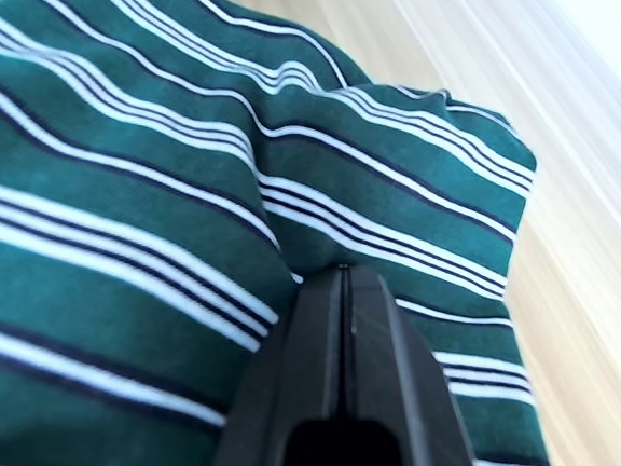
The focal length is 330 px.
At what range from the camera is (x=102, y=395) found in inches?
2.35

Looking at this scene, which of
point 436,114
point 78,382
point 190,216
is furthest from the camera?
point 436,114

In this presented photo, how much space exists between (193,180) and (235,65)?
2.41 inches

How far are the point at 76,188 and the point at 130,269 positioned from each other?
0.078ft

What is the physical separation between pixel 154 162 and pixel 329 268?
0.174 feet

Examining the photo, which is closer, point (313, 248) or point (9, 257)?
point (9, 257)

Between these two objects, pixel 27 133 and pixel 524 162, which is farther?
pixel 524 162

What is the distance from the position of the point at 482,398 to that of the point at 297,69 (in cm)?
13.1

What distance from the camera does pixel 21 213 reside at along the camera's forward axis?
2.74 inches

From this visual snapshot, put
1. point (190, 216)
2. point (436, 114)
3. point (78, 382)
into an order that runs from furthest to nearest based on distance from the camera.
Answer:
point (436, 114), point (190, 216), point (78, 382)

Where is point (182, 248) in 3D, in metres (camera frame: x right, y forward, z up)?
(-0.030, 0.076, -0.004)

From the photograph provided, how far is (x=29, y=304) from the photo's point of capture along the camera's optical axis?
0.062 meters

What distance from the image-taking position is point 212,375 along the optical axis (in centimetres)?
7.0

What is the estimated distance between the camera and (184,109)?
0.100 meters

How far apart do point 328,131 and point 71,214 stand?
2.90 inches

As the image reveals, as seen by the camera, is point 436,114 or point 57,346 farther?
point 436,114

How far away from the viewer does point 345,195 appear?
0.333 feet

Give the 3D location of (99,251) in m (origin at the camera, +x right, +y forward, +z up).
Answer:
(-0.045, 0.070, -0.004)

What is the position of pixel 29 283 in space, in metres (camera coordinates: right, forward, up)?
(-0.055, 0.064, -0.010)

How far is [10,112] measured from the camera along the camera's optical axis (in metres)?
0.079

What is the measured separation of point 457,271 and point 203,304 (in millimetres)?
82

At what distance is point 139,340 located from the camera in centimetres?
6.6

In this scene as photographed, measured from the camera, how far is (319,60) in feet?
0.461
